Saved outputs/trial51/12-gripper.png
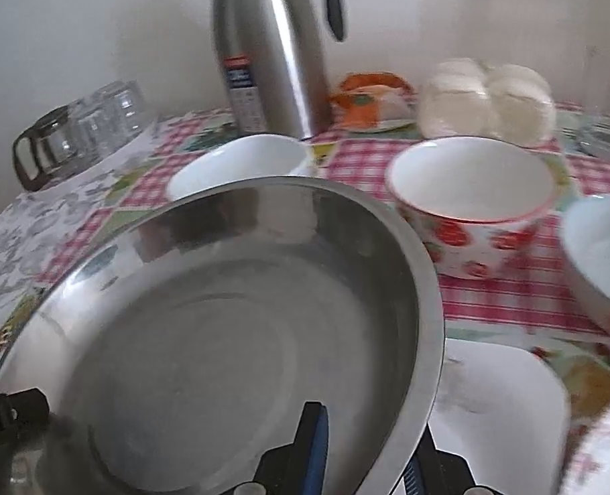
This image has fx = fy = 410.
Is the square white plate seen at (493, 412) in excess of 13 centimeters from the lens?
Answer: yes
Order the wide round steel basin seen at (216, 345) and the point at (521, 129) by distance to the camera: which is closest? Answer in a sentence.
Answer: Of the wide round steel basin seen at (216, 345) and the point at (521, 129), the one in front from the camera's view is the wide round steel basin seen at (216, 345).
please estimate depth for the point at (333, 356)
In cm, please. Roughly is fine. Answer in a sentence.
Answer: In camera coordinates, the point at (333, 356) has a depth of 16 centimeters.
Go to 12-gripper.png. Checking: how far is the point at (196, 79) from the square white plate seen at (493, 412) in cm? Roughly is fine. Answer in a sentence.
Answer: Going straight from the point at (196, 79) to the square white plate seen at (493, 412) covers 69 centimeters.
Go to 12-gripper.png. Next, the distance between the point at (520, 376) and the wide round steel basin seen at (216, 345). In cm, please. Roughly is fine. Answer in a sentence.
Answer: The distance from the point at (520, 376) to the wide round steel basin seen at (216, 345) is 14 centimeters.
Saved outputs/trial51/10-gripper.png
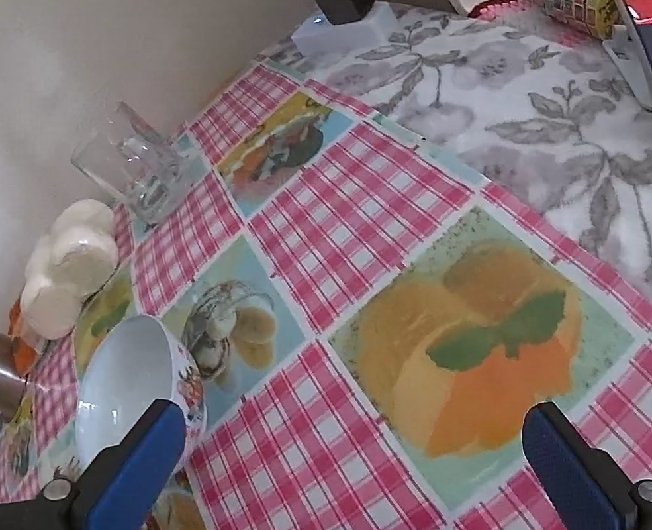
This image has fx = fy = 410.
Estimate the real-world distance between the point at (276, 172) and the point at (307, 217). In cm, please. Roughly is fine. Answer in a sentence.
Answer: The 3D distance between the point at (276, 172) and the point at (307, 217) comes to 6 centimeters.
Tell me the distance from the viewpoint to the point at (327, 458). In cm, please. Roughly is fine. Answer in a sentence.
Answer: The camera is separated from the point at (327, 458) by 19 centimeters.
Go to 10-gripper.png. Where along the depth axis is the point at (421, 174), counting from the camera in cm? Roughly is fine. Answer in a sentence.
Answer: The distance from the camera to the point at (421, 174) is 25 centimeters.
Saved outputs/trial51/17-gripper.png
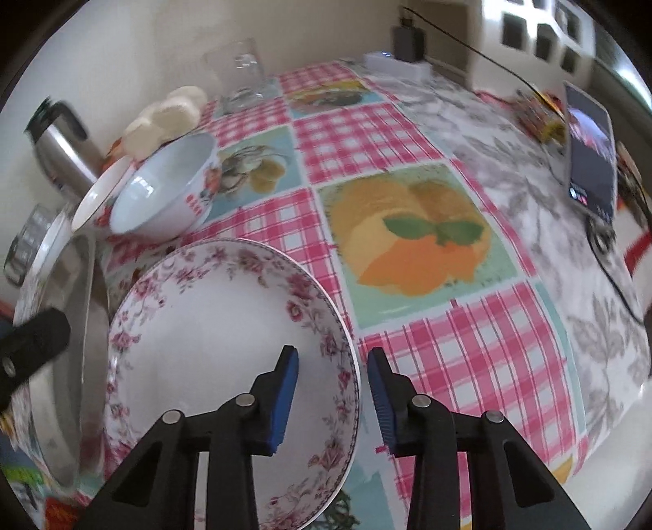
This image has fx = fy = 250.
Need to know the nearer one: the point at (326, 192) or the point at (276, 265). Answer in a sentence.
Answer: Between the point at (326, 192) and the point at (276, 265), the one more in the foreground is the point at (276, 265).
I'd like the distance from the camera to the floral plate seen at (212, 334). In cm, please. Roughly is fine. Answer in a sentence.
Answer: Seen from the camera, the floral plate seen at (212, 334) lies at a depth of 14 centimeters.
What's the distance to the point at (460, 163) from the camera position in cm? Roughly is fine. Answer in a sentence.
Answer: The point at (460, 163) sits 18 centimeters from the camera.
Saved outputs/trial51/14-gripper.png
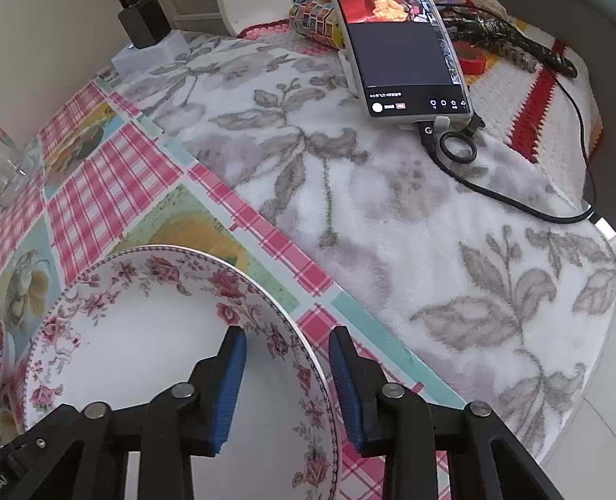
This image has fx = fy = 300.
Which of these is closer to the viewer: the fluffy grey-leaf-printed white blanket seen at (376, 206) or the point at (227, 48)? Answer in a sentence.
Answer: In the comparison between the fluffy grey-leaf-printed white blanket seen at (376, 206) and the point at (227, 48), the closer to the camera is the fluffy grey-leaf-printed white blanket seen at (376, 206).
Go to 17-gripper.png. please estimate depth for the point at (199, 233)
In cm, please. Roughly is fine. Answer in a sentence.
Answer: The point at (199, 233) has a depth from the camera of 19 centimeters.
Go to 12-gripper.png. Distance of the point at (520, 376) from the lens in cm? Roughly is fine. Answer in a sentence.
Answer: The point at (520, 376) has a depth from the camera of 17 centimeters.
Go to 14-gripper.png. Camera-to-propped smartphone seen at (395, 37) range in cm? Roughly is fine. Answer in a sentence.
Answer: The propped smartphone seen at (395, 37) appears at a camera distance of 15 centimeters.
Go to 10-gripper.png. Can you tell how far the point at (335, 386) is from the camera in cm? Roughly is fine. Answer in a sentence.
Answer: The estimated depth of the point at (335, 386) from the camera is 21 centimeters.
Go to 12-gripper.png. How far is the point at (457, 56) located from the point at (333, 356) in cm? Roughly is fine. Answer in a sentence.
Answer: A string stretched from the point at (457, 56) to the point at (333, 356) would measure 54 centimeters.
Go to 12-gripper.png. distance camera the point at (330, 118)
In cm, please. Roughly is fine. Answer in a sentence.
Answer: Looking through the camera, the point at (330, 118) is about 50 centimeters away.
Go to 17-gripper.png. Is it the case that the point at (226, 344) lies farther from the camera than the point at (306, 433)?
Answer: yes
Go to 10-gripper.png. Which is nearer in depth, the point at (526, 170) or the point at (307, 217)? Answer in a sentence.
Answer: Between the point at (526, 170) and the point at (307, 217), the one that comes first in depth is the point at (526, 170).
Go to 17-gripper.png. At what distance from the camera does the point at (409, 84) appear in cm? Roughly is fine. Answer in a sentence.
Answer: Relative to the camera, the point at (409, 84) sits at a depth of 27 centimeters.
